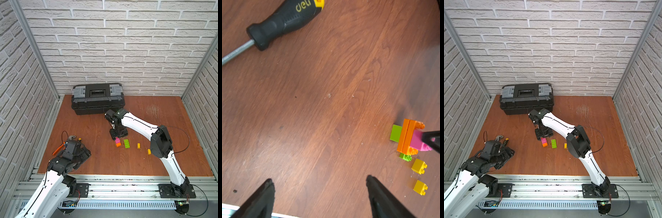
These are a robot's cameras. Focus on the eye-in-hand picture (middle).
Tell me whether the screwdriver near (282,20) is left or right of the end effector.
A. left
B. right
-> A.
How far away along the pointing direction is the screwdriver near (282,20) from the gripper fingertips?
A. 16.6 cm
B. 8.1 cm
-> B.
